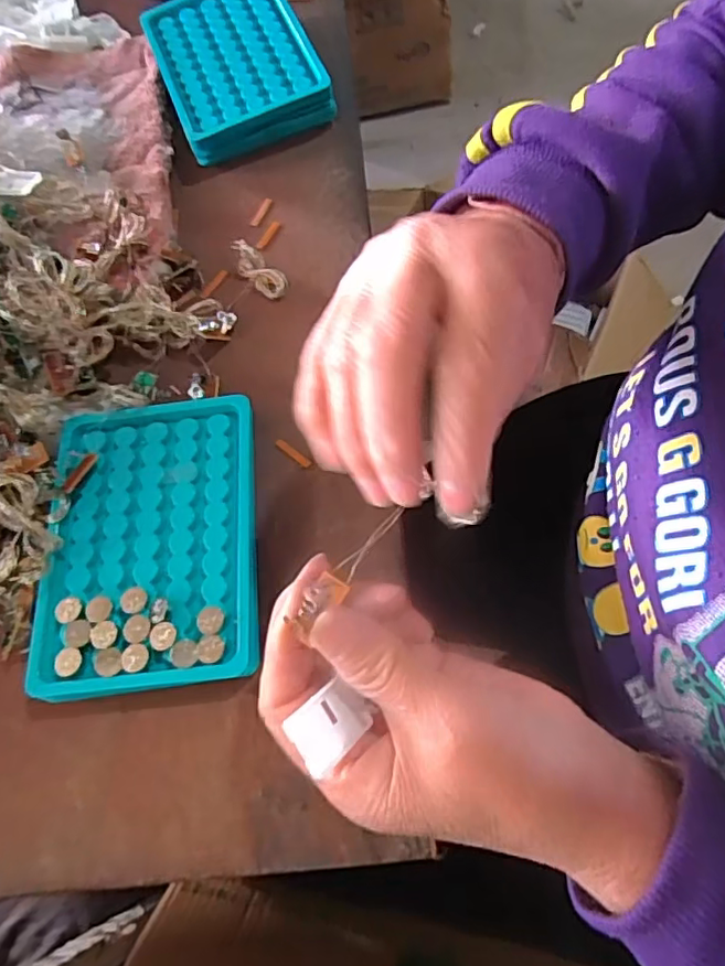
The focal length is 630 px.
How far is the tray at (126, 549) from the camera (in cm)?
29.3
